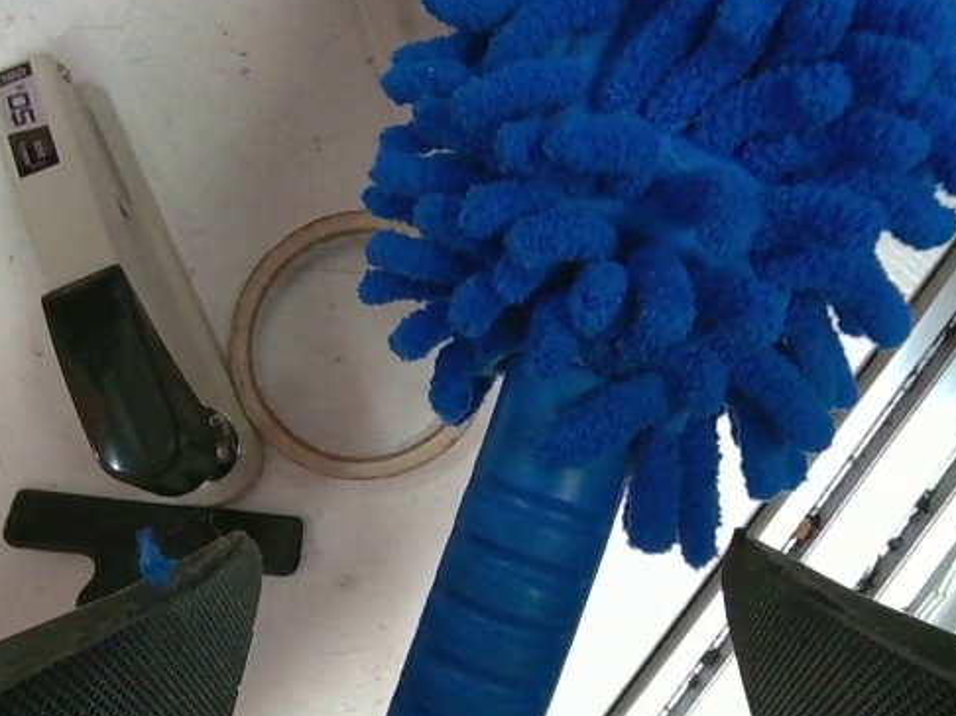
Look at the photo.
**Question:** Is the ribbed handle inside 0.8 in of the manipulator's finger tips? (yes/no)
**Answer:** No

